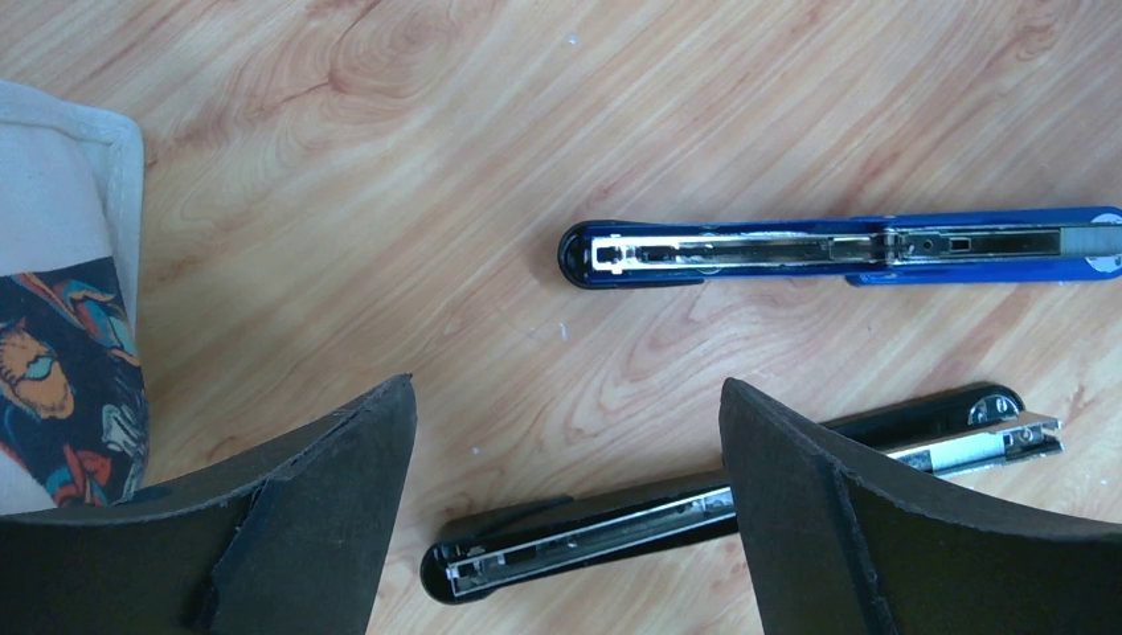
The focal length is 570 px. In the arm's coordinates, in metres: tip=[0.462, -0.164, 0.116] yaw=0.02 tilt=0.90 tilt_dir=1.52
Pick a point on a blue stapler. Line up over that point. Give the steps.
Blue stapler: pixel (1026, 245)
Where the gripper would land: (545, 362)
Error right in the picture: about 0.212 m
Error up in the picture: about 0.054 m
Picture right, in the arm's axes = (cos(yaw), sin(yaw)) = (cos(0.02), sin(0.02)) = (1.000, 0.020)
Picture up, in the arm's axes = (-sin(yaw), cos(yaw)) = (-0.020, 1.000)
Move = error right * picture right + error up * picture up = 0.212 * (1.000, 0.020) + 0.054 * (-0.020, 1.000) = (0.211, 0.058) m
New position = tip + move = (0.462, -0.164) + (0.211, 0.058) = (0.673, -0.106) m
Length of the move = sqrt(0.211^2 + 0.058^2) = 0.219 m
Lined up before moving (within 0.02 m)? 0.219 >= 0.02, so no
